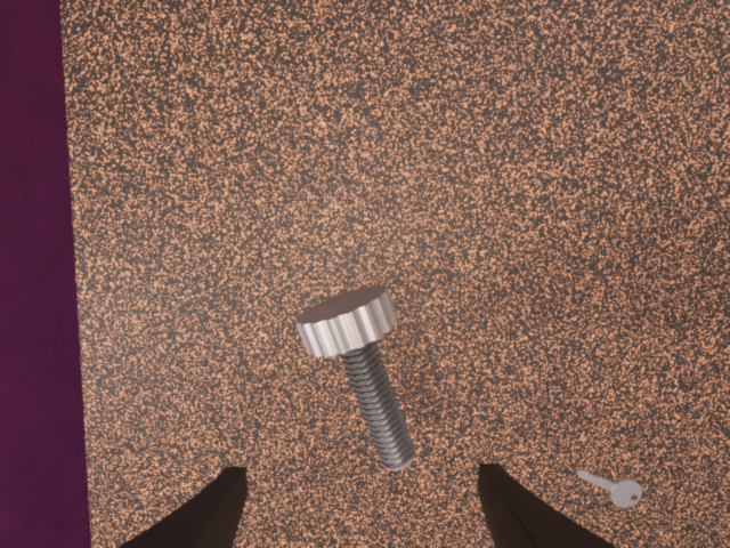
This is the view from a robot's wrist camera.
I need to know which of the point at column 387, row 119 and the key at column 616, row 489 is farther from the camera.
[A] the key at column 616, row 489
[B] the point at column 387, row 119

[A]

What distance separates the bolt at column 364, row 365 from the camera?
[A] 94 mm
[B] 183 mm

[B]

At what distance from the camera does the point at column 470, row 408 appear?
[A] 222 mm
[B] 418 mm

[A]

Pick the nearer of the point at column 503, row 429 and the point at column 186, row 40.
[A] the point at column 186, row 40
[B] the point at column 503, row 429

[A]

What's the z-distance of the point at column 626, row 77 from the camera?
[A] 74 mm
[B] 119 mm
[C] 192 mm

[C]

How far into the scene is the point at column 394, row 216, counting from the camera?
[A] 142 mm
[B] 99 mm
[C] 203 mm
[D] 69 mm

[C]

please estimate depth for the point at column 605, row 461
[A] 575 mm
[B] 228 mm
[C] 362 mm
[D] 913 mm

[B]

